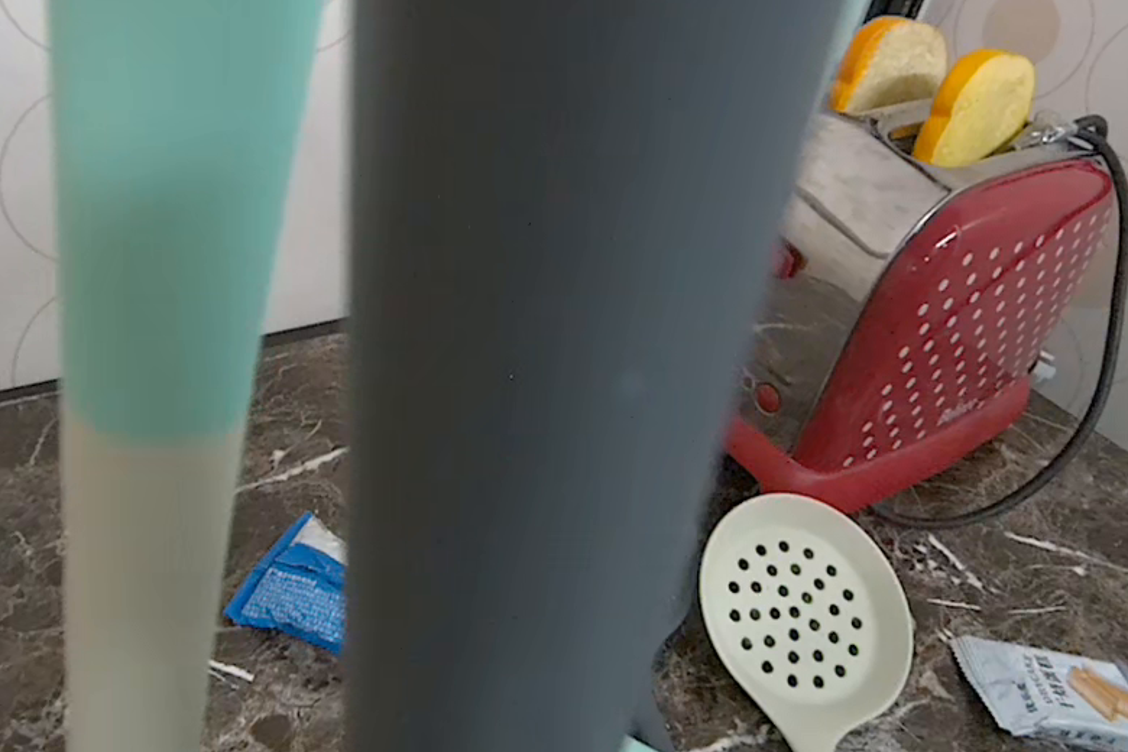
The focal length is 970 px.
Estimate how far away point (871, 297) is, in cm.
48.8
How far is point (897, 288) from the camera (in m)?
0.481
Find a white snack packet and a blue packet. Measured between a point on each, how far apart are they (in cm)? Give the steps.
White snack packet: at (1056, 696), depth ≈ 46.6 cm
Blue packet: at (295, 593), depth ≈ 42.5 cm
Gap in the image plane ≈ 36.3 cm
Depth gap = 46.6 - 42.5 = 4.1 cm
Straight-line distance = sqrt(gap in the image plane^2 + depth gap^2) = sqrt(36.3^2 + 4.1^2) = 36.5 cm
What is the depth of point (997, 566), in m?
0.558
